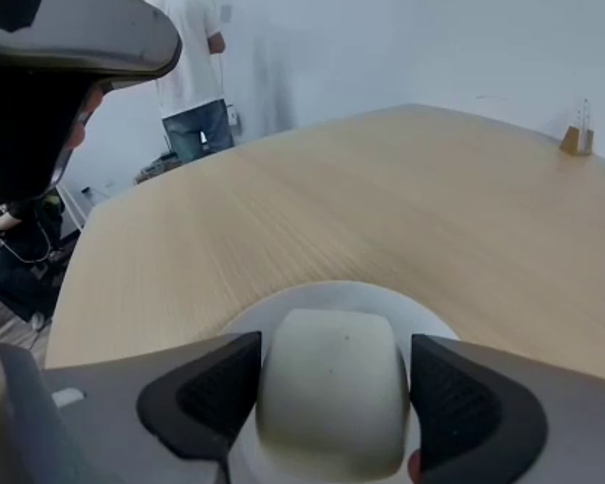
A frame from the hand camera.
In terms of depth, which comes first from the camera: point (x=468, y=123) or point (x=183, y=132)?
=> Point (x=468, y=123).
